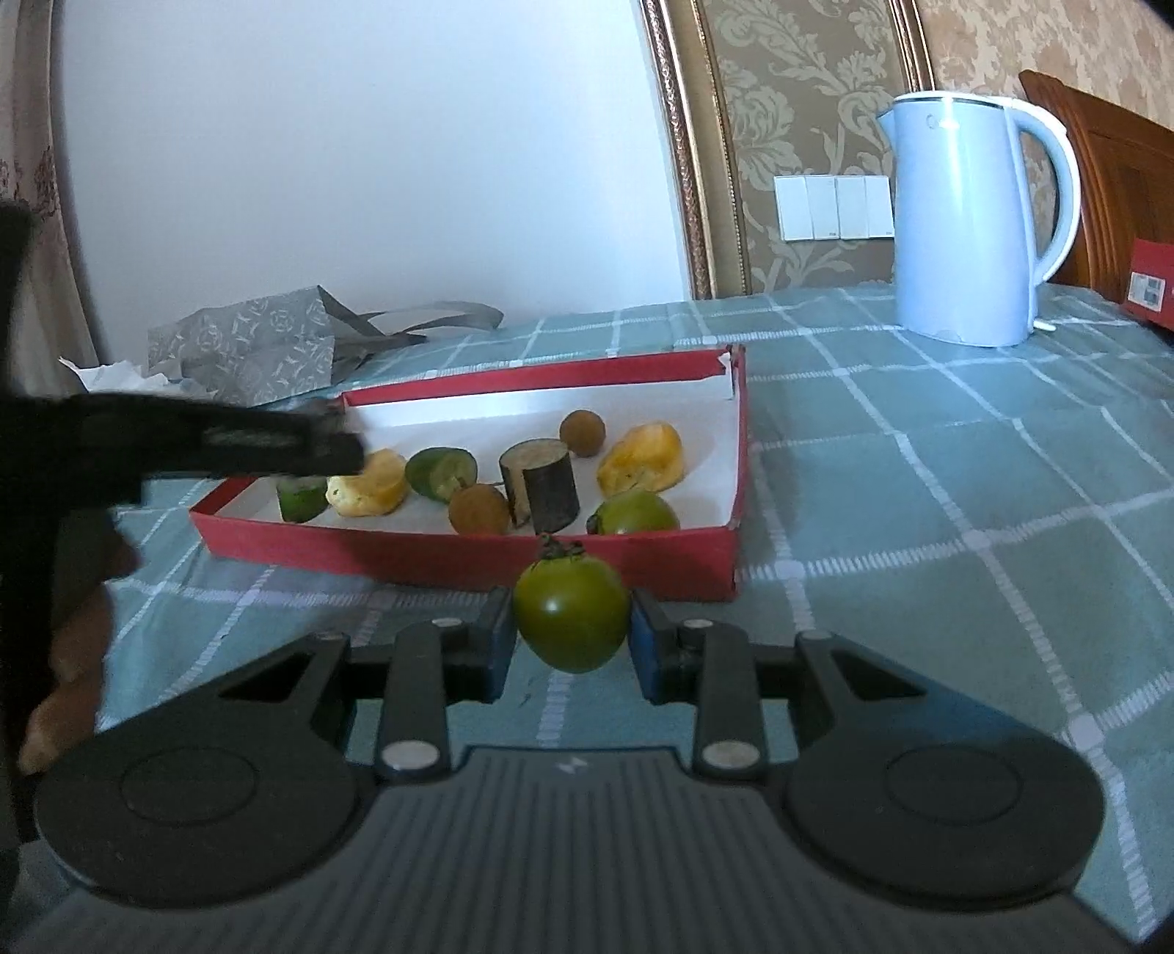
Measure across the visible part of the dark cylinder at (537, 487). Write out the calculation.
Actual size ≈ 3.2 cm
Opposite edges: (506, 493), (574, 480)
Apparent size = √((574 − 506)² + (493 − 480)²) = 69 px
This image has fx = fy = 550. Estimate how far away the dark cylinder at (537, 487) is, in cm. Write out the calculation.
Distance from the camera = focal length × actual size ÷ apparent size = 550 × 3.2 ÷ 69 = 25.5 cm
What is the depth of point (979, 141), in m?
0.310
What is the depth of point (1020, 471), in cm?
22.2
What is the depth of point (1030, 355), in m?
0.346
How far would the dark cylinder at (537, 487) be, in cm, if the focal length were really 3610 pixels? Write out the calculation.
Distance from the camera = focal length × actual size ÷ apparent size = 3610 × 3.2 ÷ 69 = 167.4 cm
